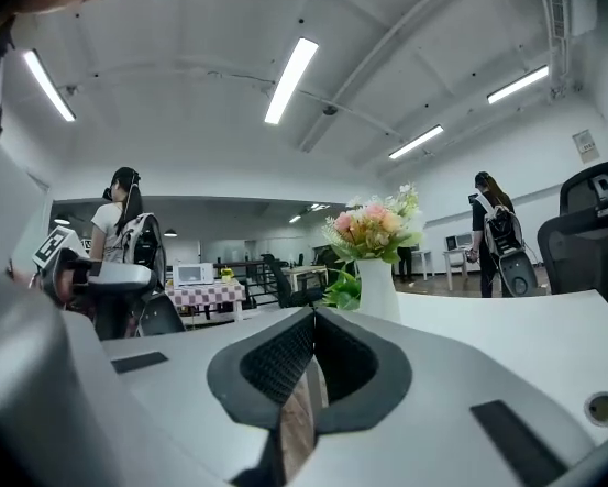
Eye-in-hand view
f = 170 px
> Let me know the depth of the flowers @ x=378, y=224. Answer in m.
approx. 0.3 meters
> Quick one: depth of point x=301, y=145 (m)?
approx. 3.3 meters
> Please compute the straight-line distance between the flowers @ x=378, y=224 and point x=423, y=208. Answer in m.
approx. 4.4 meters
